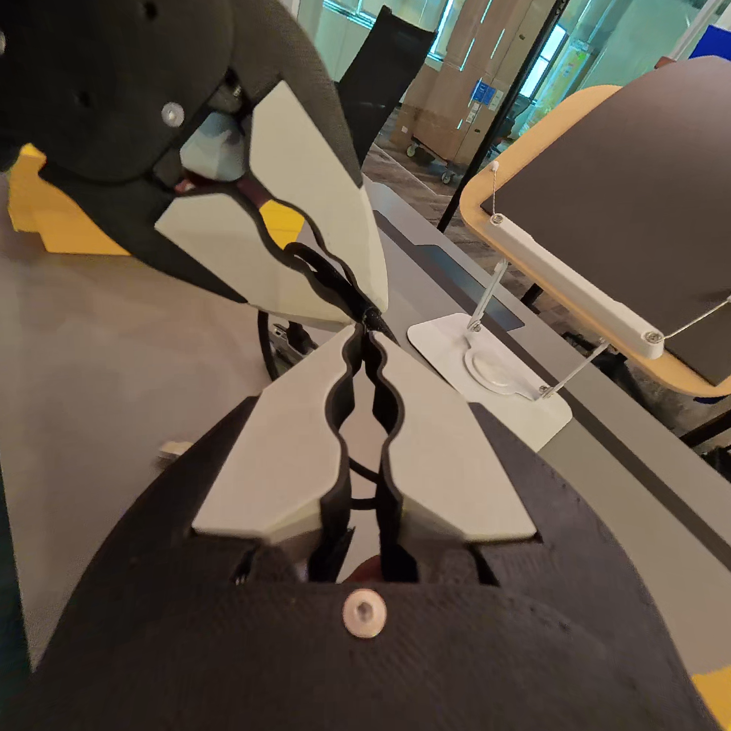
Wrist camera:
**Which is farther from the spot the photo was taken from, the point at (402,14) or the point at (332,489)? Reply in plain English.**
It's the point at (402,14).

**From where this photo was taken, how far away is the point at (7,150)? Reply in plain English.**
About 17.5 centimetres from the camera.

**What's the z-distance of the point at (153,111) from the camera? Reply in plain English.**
About 10.7 centimetres.

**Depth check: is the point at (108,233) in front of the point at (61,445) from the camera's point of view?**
Yes.

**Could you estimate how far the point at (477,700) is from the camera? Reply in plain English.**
4.2 centimetres, roughly.

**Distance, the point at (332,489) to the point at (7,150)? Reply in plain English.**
Just about 23.7 centimetres.

